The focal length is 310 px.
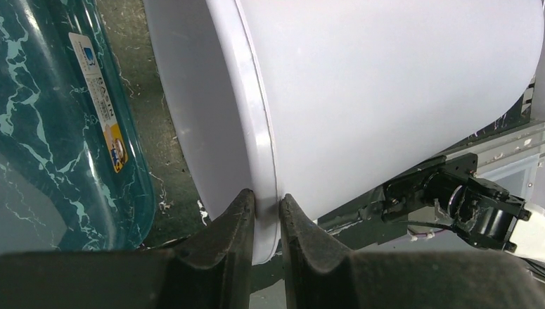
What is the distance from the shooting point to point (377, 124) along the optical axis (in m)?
0.169

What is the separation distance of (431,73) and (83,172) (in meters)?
0.341

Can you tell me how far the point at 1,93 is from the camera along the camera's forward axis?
0.931 ft

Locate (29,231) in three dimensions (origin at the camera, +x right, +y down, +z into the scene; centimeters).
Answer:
(-26.5, 8.4, 32.4)

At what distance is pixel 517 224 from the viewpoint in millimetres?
380

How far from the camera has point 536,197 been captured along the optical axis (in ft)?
2.139

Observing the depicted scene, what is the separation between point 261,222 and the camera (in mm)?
141

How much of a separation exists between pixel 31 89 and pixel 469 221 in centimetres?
54.1

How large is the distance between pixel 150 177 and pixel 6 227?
15.3 centimetres

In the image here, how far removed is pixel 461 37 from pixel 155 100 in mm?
286

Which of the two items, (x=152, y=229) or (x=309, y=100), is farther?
(x=152, y=229)

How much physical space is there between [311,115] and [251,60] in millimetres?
39

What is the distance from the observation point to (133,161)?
343 mm

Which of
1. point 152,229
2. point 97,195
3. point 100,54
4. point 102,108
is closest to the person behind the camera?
point 102,108

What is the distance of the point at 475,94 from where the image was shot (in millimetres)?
216

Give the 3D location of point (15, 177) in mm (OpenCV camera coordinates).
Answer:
(-263, 24, 306)

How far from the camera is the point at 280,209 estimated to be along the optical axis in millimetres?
130

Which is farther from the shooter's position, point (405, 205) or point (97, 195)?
point (405, 205)

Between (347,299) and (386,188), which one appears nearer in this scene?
(347,299)

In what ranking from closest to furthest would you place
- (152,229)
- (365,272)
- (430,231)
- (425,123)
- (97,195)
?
1. (365,272)
2. (425,123)
3. (97,195)
4. (152,229)
5. (430,231)

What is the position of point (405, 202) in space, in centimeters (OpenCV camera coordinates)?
(22.3, 8.0, 50.7)

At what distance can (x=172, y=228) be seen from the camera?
38.3cm

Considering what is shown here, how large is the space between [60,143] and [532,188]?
0.855m
